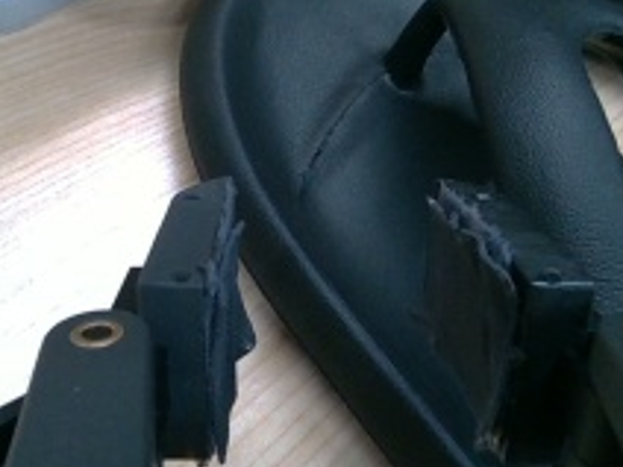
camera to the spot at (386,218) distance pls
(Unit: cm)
16.3 centimetres

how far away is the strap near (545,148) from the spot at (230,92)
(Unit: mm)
75 millimetres

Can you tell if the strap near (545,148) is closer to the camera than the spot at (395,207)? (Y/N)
Y

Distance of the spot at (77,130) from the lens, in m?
0.163 metres

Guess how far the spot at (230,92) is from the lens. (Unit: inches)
6.3 inches

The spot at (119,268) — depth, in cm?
15.3 centimetres

